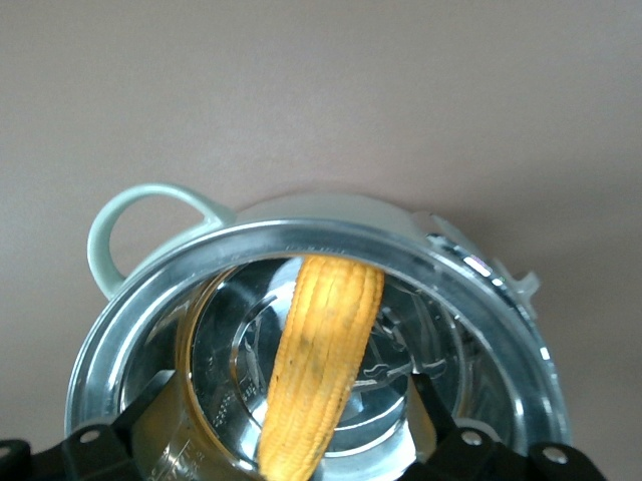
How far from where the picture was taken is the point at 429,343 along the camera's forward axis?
245 millimetres

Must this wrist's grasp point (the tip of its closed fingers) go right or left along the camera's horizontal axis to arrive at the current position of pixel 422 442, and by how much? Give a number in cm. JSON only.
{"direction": "right", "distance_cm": 4.3}

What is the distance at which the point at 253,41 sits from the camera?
280 mm

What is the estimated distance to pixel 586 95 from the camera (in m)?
0.265

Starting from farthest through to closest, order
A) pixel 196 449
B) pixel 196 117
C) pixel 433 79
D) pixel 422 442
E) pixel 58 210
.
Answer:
1. pixel 58 210
2. pixel 196 117
3. pixel 433 79
4. pixel 196 449
5. pixel 422 442

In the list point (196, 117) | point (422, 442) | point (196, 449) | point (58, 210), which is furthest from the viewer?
point (58, 210)

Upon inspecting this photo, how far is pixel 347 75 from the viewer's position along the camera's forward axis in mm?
278

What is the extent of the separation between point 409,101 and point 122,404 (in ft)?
0.847

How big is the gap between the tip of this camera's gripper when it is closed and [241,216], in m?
0.085

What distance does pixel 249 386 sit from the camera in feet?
0.881

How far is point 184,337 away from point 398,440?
0.504ft

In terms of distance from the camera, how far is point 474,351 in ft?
0.730

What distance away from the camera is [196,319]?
23.9 cm

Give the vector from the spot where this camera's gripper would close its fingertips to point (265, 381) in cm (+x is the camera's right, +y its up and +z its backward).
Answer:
(-2.9, -3.7, -10.4)

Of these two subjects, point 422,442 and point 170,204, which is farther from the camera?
point 170,204

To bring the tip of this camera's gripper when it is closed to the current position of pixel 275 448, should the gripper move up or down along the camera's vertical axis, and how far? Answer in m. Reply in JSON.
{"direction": "down", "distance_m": 0.067}

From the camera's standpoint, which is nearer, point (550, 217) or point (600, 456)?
point (550, 217)

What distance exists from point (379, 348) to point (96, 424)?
17.6 cm

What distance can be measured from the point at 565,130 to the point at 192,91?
272mm

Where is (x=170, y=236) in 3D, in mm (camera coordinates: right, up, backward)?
(-124, 4, -312)

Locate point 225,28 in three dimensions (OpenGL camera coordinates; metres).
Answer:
(-0.072, 0.156, -0.281)

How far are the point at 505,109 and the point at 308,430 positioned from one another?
24.9 centimetres

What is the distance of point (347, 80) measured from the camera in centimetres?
27.8

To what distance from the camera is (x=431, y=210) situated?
288 mm

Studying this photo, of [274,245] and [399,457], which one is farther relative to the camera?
[399,457]

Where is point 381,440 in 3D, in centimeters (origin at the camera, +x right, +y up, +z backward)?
(3.9, -13.2, -25.7)

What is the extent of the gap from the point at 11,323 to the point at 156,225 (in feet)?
0.548
